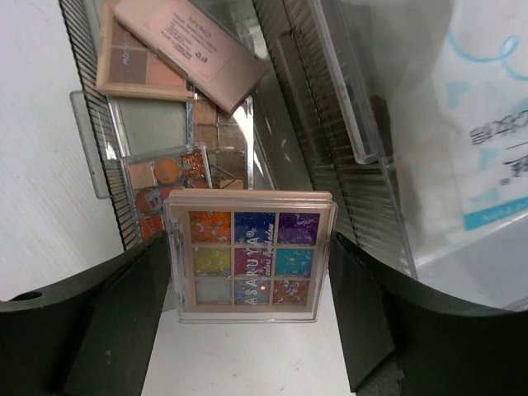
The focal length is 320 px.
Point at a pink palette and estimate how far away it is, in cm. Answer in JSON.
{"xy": [190, 51], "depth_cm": 22.1}
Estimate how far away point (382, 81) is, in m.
0.112
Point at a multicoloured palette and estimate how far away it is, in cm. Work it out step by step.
Pixel: (251, 254)
Edge pixels: (172, 255), (327, 255)
Span in pixels = 327 - 172 = 155 px
Actual span ~ 6.8 cm
Depth = focal length * actual span / span in pixels = 320 * 6.8 / 155 = 14.0 cm
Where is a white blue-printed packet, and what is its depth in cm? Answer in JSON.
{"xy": [495, 132], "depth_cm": 10.0}
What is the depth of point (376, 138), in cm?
12.0
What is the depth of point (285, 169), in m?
0.278
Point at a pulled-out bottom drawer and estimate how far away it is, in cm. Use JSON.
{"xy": [99, 157], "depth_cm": 20.7}
